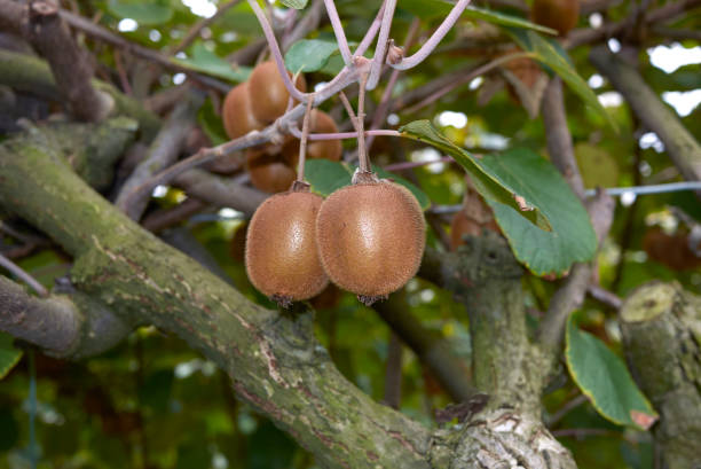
How wide does the kiwi fruit at column 371, row 237 measure, in mm? Answer in JSON.
=> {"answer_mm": 52}
What would you say the width of the twig at column 139, row 49 is, in mm? Answer in JSON.
=> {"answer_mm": 7}
Let me know the length of the pair of kiwi fruit at column 337, row 242. In mm, please. Answer in JSON.
=> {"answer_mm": 86}
How wide is the thick branch at column 428, row 349 where the fingers would close on it, in mm? Answer in JSON.
=> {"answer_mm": 24}
Estimate the distance between the camera and the tree branch at column 159, row 155. In mm, please. Answer in JSON.
=> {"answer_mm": 685}
